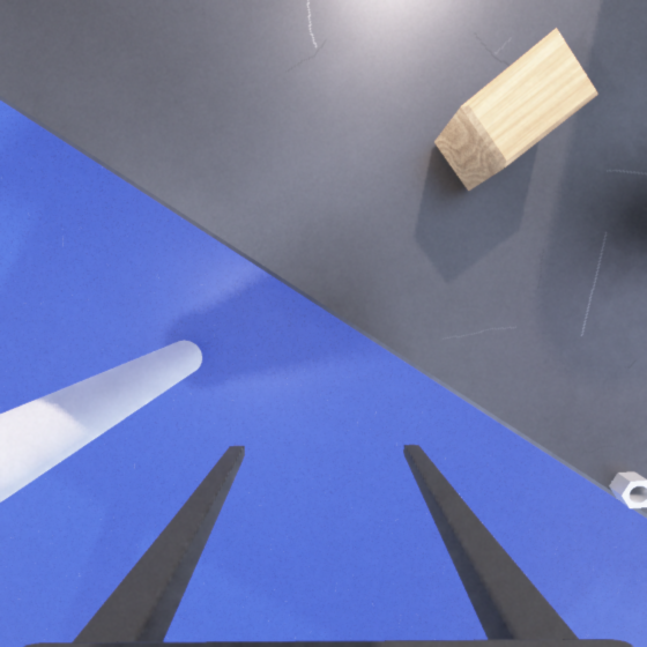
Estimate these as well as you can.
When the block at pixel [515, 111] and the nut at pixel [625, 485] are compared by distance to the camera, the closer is the block.
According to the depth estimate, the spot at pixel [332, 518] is 35.4 in from the camera.
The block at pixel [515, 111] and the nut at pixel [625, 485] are 6.4 in apart.
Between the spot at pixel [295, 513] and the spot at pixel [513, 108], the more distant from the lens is the spot at pixel [295, 513].
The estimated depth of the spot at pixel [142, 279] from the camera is 32.1 in.
